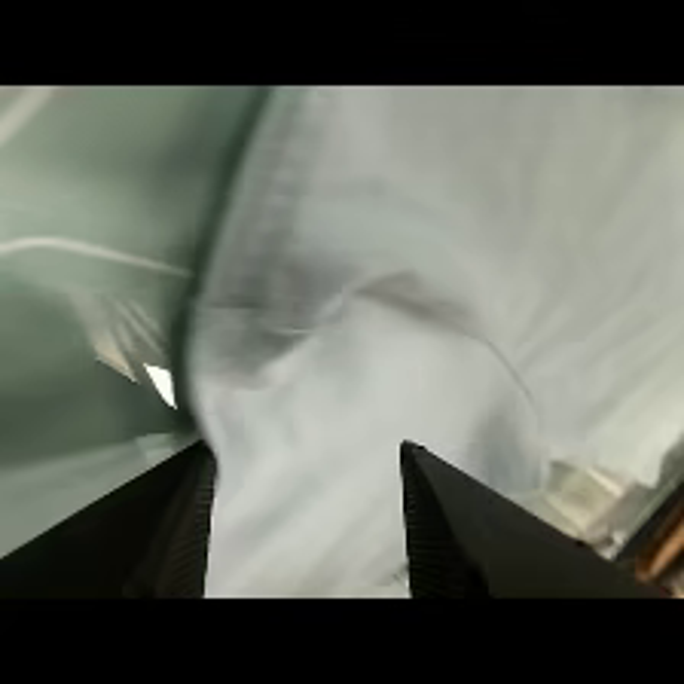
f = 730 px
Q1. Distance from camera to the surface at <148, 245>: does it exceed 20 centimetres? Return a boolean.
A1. false

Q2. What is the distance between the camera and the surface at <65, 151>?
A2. The surface at <65, 151> sits about 11.0 centimetres away.

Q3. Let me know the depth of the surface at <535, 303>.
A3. It's roughly 24.8 centimetres from the lens.

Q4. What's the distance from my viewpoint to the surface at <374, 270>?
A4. The camera is 17.7 centimetres from the surface at <374, 270>.

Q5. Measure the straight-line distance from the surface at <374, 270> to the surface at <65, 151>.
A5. That's roughly 8.5 centimetres.

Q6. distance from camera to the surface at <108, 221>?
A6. It's roughly 12.2 centimetres from the lens.

